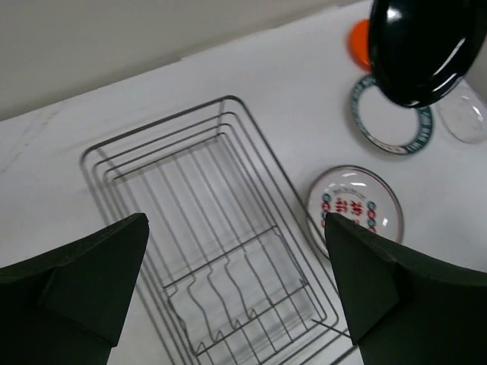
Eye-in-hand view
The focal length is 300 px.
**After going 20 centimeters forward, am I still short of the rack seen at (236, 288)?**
Nope.

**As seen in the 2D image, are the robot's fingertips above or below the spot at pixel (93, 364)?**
Above.

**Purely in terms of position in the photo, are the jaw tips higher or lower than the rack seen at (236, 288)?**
Higher.

